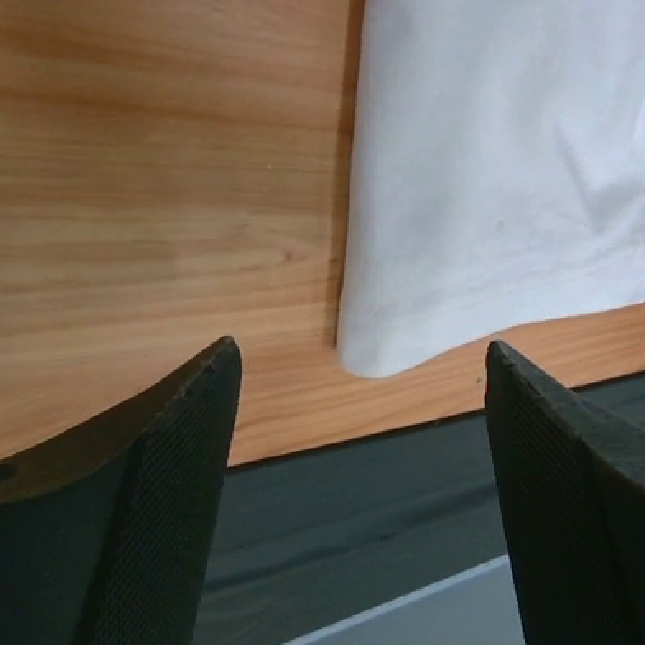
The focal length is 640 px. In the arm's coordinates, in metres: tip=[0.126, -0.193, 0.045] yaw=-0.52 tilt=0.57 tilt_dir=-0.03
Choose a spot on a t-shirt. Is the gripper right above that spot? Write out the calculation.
T-shirt: pixel (568, 119)
Spot straight below the gripper: (290, 270)
Error right in the image ≈ 0.087 m
Error up in the image ≈ 0.030 m
Image right, in the arm's axes = (cos(yaw), sin(yaw)) = (cos(-0.52), sin(-0.52)) = (0.868, -0.497)
Image up, in the arm's axes = (-sin(yaw), cos(yaw)) = (0.497, 0.868)
Move = error right × image right + error up × image up = 0.087 × (0.868, -0.497) + 0.030 × (0.497, 0.868) = (0.090, -0.017) m
New position = tip + move = (0.126, -0.193) + (0.090, -0.017) = (0.216, -0.210) m
Distance to move = √(0.090² + (-0.017)²) = 0.092 m
Lined up (within 0.02 m)? 0.092 ≥ 0.02, so no
